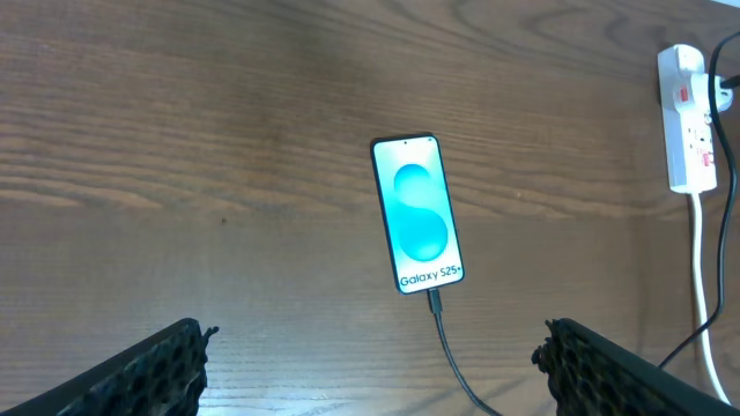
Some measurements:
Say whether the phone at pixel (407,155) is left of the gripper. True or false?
False
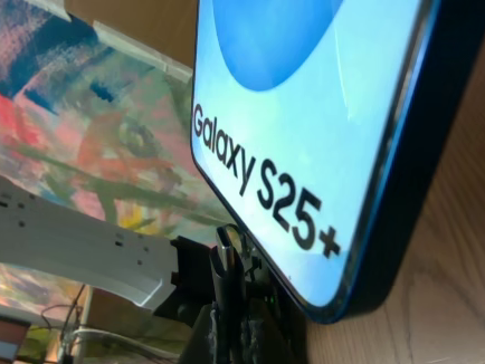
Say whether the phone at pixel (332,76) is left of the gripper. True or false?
False
